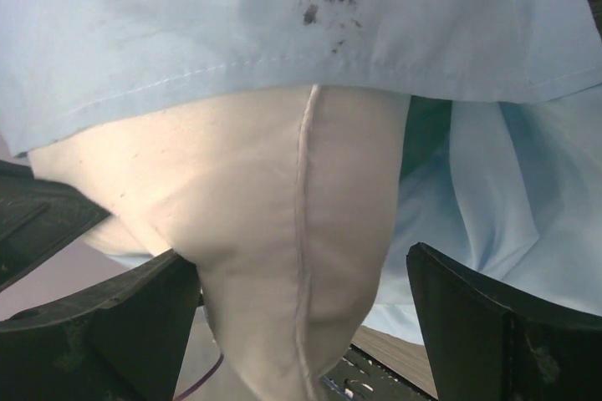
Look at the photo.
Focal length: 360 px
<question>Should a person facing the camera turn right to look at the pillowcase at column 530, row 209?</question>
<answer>no</answer>
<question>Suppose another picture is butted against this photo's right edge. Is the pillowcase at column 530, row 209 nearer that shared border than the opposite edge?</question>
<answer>yes</answer>
